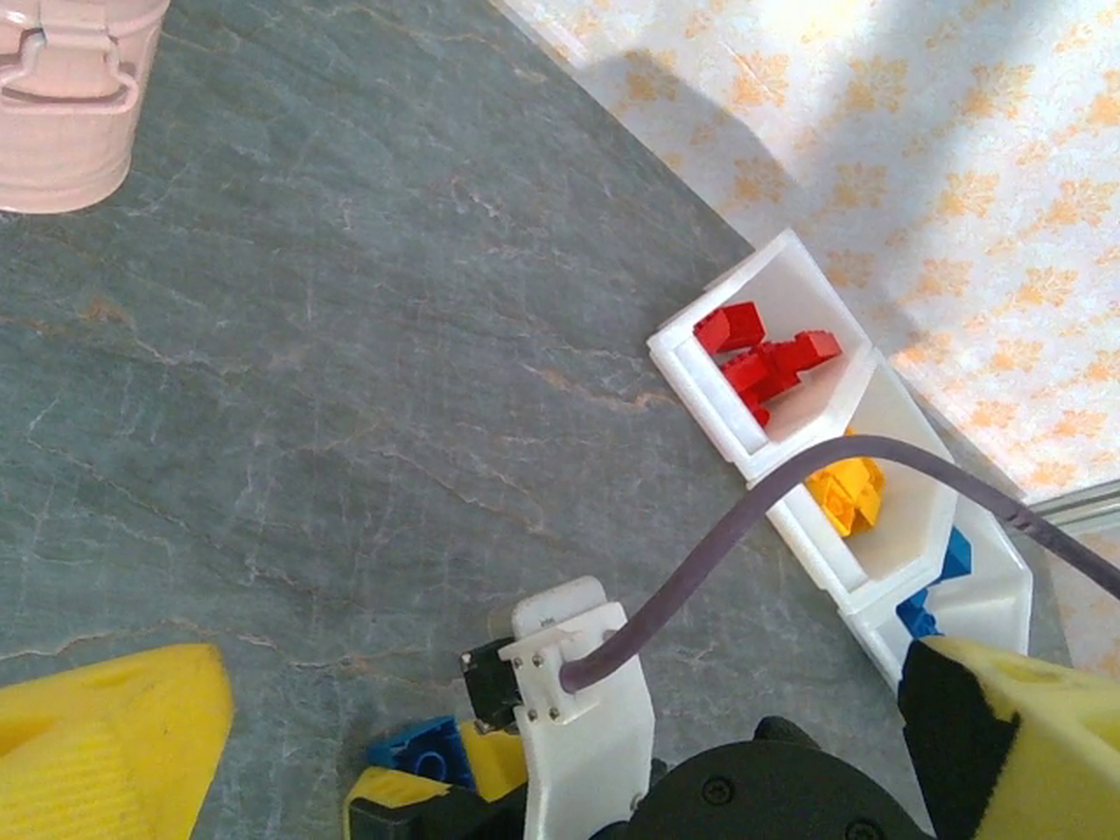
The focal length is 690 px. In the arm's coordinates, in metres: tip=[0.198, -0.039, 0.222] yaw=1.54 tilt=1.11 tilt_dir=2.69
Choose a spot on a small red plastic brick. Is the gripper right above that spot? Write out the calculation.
Small red plastic brick: at (713, 331)
Where the gripper would land: (188, 754)
Gap right in the picture ~ 0.283 m
Gap up in the picture ~ 0.288 m
Picture right, in the arm's axes = (cos(yaw), sin(yaw)) = (cos(1.54), sin(1.54)) = (0.031, 1.000)
Picture up, in the arm's axes = (-sin(yaw), cos(yaw)) = (-1.000, 0.031)
Move = gap right * picture right + gap up * picture up = 0.283 * (0.031, 1.000) + 0.288 * (-1.000, 0.031) = (-0.279, 0.292) m
New position = tip + move = (0.198, -0.039) + (-0.279, 0.292) = (-0.081, 0.253) m
Distance to move = sqrt((-0.279)**2 + 0.292**2) = 0.404 m
Lined up (within 0.02 m)? 0.404 >= 0.02, so no
